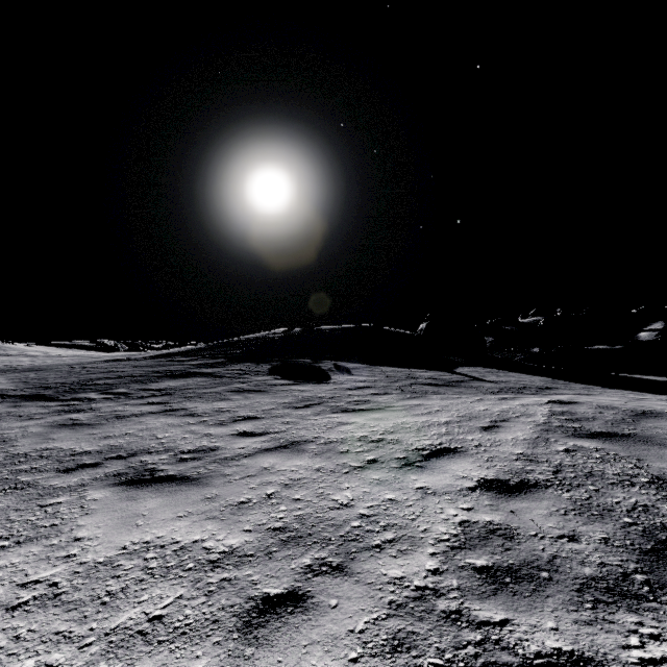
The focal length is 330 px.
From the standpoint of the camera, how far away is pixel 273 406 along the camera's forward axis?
7.84m

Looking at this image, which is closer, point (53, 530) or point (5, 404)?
point (53, 530)

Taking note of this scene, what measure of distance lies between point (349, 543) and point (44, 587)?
2.07 metres

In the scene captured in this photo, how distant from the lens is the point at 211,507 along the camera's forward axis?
3232 mm

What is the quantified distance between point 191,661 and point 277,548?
2.99 ft

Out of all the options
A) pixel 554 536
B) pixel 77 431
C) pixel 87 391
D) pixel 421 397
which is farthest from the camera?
pixel 87 391

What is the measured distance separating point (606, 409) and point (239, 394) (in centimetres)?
821

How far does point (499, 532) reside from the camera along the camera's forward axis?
2488 millimetres

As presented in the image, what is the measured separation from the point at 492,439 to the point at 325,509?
8.78 ft

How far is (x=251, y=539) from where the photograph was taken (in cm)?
263

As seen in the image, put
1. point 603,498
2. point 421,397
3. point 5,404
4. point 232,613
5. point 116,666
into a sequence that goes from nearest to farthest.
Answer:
point 116,666 → point 232,613 → point 603,498 → point 421,397 → point 5,404

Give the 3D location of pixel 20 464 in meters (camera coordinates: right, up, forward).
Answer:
(-4.43, -1.85, 4.71)

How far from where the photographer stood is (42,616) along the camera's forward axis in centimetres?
196

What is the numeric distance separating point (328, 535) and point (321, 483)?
98 centimetres

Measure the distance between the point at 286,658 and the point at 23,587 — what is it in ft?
6.47

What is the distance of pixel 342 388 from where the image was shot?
9875 millimetres

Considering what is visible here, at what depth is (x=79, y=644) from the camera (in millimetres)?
1748

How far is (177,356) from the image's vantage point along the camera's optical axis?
1853cm

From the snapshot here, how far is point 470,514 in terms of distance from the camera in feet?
8.93

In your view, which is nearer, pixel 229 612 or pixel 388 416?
pixel 229 612

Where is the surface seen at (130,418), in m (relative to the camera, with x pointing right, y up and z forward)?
(-4.34, -1.82, 7.14)

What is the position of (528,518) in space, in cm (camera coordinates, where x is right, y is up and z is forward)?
(155, -147, 265)

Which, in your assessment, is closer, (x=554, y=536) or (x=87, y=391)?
(x=554, y=536)
